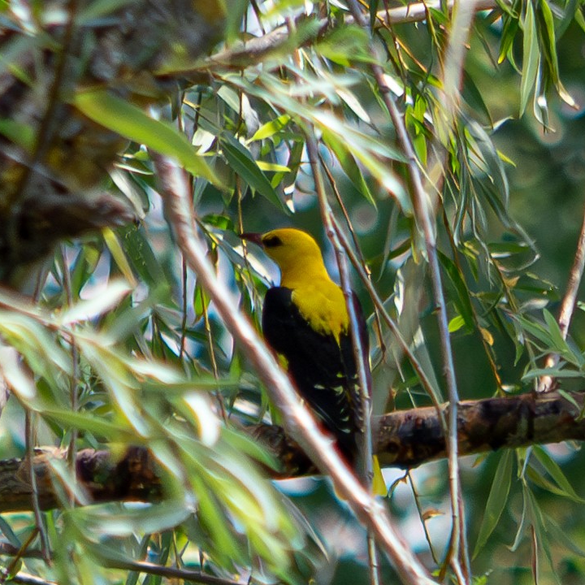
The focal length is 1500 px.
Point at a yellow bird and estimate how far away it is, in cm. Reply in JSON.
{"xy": [314, 335], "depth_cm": 113.6}
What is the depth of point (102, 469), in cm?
80.3
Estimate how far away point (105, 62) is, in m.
0.583
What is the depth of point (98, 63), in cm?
58.3
